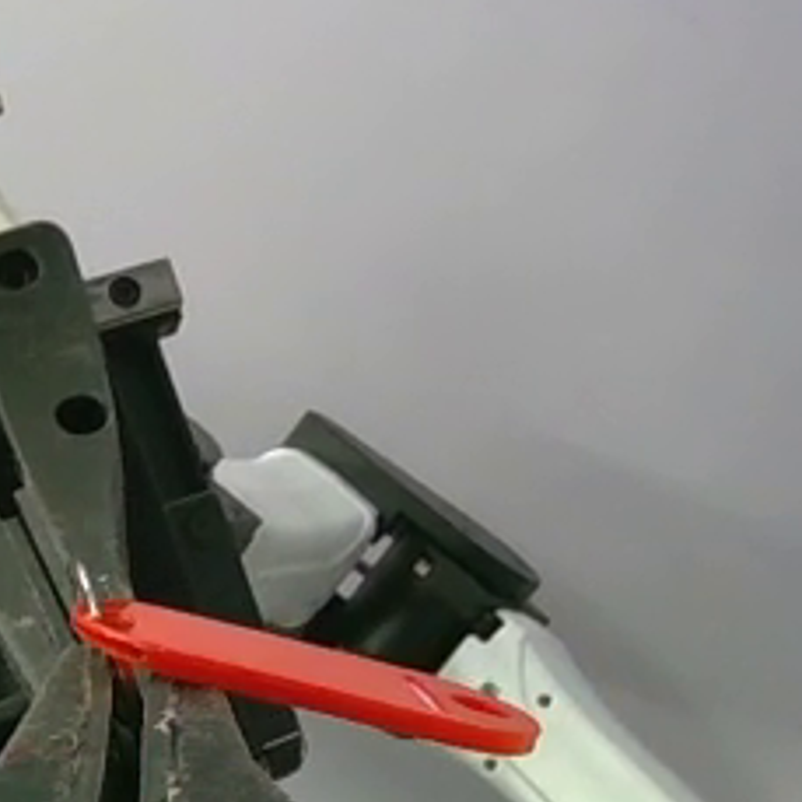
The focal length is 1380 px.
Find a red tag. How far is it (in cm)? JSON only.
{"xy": [183, 646], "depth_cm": 13.0}
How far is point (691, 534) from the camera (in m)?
0.71
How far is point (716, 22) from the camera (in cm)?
60.4
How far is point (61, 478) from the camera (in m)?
0.20
